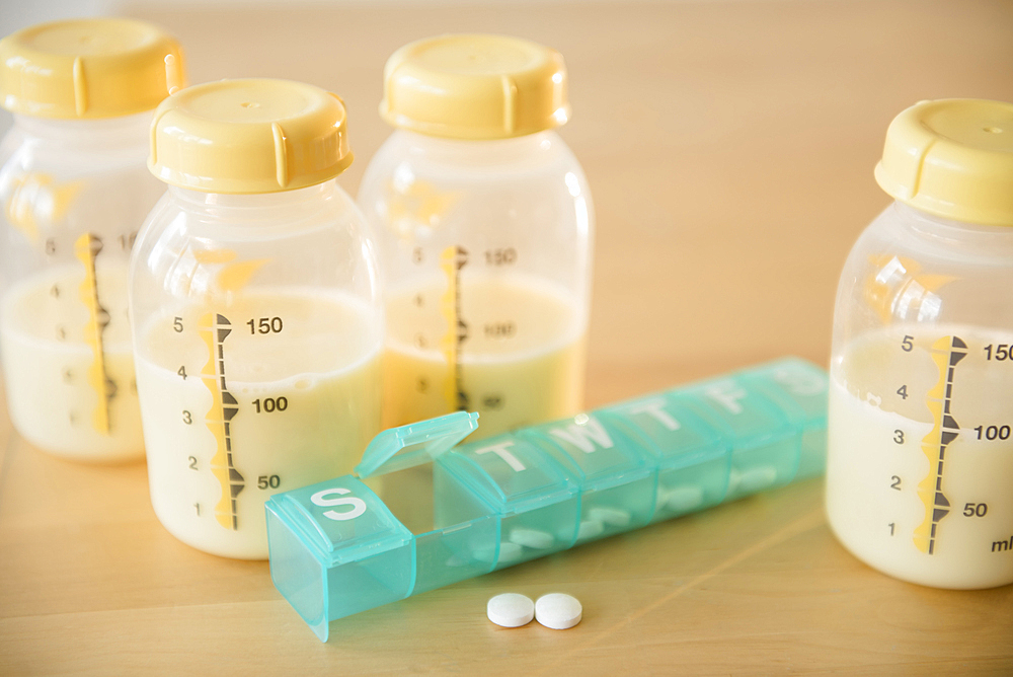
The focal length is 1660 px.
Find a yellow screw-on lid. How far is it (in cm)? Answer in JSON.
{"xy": [249, 136], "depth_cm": 38.8}
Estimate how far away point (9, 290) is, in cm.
47.0
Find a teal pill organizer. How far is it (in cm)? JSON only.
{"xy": [538, 487], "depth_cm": 42.5}
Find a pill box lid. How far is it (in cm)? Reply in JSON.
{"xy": [338, 530], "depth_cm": 40.2}
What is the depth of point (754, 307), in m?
0.56
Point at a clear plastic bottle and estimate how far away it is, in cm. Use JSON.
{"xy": [251, 307], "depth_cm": 41.5}
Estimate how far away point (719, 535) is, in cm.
44.8
